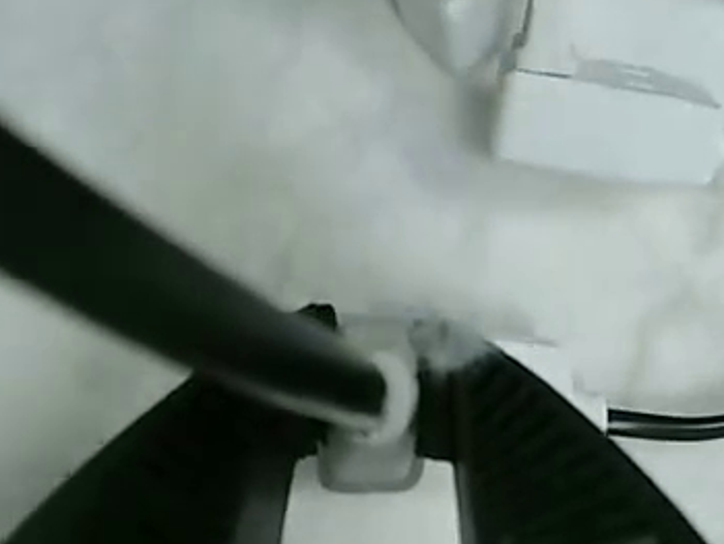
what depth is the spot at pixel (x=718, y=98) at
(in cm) 22.6 centimetres.
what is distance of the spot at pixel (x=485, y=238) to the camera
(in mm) 214 millimetres.
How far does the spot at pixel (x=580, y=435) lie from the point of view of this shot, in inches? 4.2 inches.
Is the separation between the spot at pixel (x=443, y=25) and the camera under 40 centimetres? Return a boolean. True
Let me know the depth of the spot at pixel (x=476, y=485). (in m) 0.102 metres.
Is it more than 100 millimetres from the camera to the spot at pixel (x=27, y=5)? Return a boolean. True
